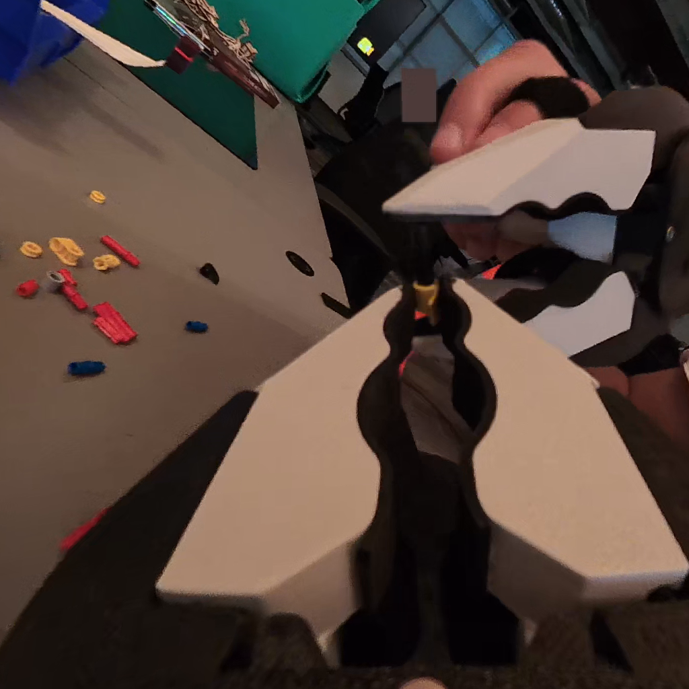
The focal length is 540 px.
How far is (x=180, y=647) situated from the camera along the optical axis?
6.3 cm

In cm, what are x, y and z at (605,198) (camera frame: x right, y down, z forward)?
(8.3, -4.6, 15.8)

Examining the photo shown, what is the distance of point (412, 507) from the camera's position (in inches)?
12.97

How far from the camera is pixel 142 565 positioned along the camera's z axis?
7.2 centimetres

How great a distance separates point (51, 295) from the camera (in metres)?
0.287

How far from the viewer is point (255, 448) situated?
0.285 feet

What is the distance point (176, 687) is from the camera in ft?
0.194

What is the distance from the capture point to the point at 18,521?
0.200 m

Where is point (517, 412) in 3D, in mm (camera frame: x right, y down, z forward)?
(30, 11, 87)

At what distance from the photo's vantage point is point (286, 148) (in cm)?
90.6

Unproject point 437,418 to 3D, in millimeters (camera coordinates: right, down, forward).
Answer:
(139, 104, 756)

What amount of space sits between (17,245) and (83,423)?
4.26 inches

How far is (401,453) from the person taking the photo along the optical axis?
0.375 m
